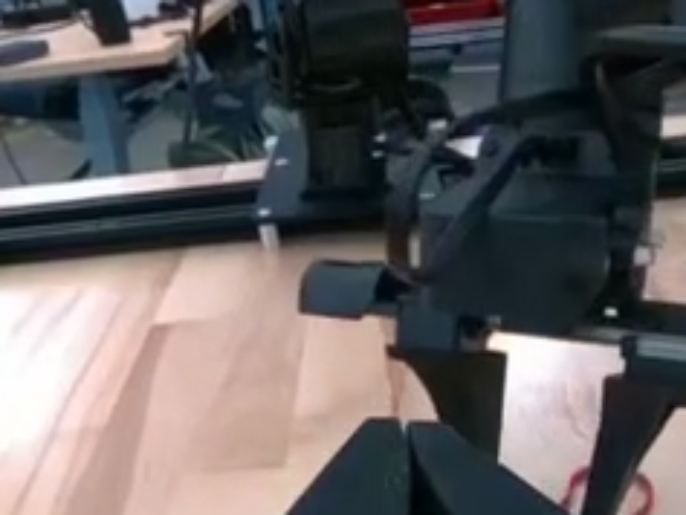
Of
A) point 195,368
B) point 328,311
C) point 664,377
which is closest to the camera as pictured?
point 664,377

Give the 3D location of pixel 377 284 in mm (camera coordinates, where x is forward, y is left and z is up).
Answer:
(339, -12, -10)

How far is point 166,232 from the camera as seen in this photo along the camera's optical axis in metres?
0.656

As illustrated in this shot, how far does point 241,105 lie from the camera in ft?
7.869

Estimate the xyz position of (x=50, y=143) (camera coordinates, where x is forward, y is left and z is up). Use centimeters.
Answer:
(269.5, 84.2, 32.6)

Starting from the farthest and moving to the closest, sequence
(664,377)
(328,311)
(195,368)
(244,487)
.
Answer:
(195,368) → (244,487) → (328,311) → (664,377)

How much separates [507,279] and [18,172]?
96.47 inches

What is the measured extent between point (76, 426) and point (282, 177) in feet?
0.926

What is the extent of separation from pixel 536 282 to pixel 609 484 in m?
0.086

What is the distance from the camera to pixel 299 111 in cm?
62.3

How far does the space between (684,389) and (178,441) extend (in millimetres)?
235

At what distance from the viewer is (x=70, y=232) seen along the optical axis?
662mm

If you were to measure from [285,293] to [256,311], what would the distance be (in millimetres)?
25

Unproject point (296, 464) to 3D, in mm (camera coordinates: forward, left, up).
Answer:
(402, 20, -90)

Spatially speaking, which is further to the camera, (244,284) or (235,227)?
(235,227)

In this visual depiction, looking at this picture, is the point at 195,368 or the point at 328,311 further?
the point at 195,368

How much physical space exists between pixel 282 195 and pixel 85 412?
242mm

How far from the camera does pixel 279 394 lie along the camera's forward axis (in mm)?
455

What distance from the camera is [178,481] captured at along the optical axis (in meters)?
0.398

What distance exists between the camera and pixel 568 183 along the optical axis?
298 mm

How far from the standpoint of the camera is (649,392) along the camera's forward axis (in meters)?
0.293

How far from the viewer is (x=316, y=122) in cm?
62.5

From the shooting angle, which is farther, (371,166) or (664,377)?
(371,166)
